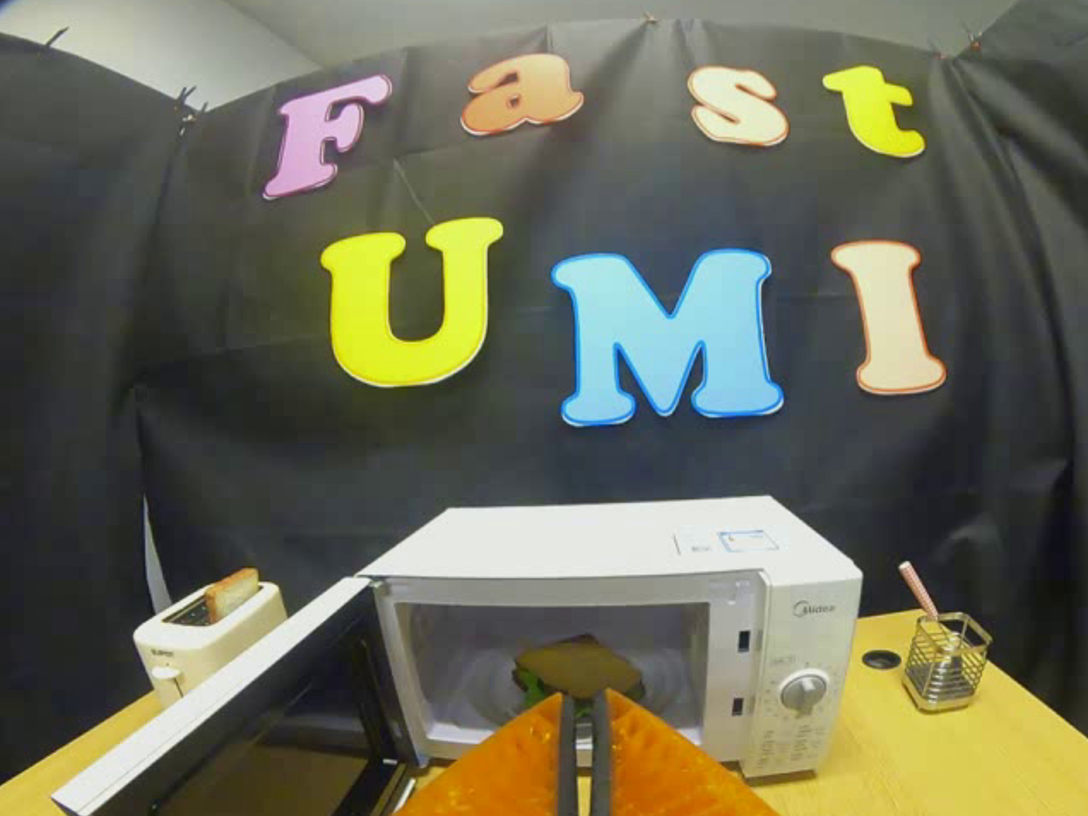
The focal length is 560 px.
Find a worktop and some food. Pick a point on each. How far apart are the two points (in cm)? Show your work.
Worktop: at (982, 799), depth ≈ 31.5 cm
Food: at (577, 671), depth ≈ 54.2 cm
Gap across the image ≈ 37.0 cm
Depth gap = 54.2 - 31.5 = 22.7 cm
Straight-line distance = √(gap across the image² + depth gap²) = √(37.0² + 22.7²) = 43.4 cm
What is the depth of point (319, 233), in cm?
81.8
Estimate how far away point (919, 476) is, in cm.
79.7
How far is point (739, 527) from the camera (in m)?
0.53
